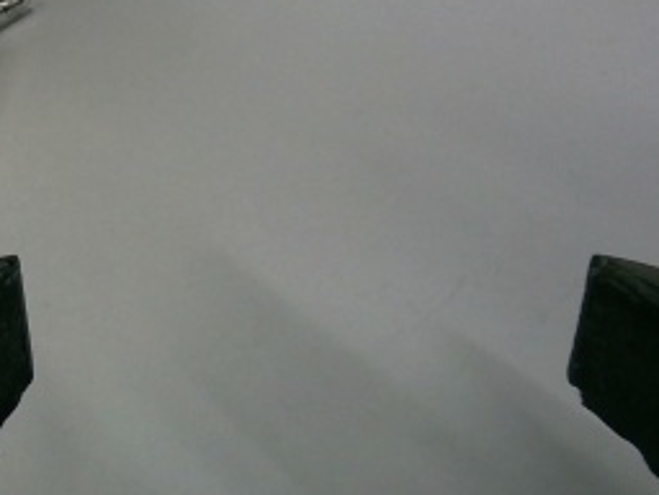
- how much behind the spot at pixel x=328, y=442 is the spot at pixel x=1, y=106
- Roughly 66 millimetres
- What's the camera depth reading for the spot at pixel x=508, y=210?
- Roughly 149 millimetres
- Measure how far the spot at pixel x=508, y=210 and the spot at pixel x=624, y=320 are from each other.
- Roughly 72 millimetres
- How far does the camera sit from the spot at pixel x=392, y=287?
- Roughly 140 millimetres
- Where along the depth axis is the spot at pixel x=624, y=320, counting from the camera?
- Roughly 80 millimetres
